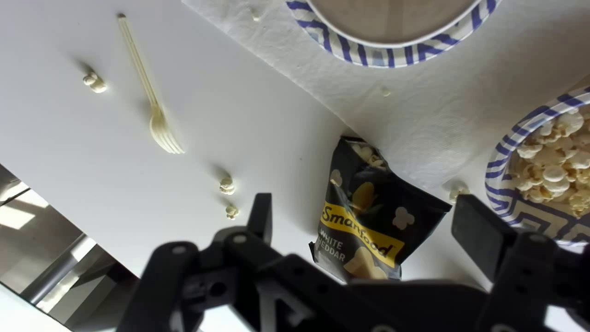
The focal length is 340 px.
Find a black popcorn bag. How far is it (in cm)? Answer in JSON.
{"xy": [369, 212], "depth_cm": 30.1}
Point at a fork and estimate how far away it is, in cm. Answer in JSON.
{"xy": [158, 121], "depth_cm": 36.4}
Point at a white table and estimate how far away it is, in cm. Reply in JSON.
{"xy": [91, 152], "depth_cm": 44.3}
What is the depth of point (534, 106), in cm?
25.8
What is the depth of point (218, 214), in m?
0.444
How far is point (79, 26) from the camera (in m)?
0.336
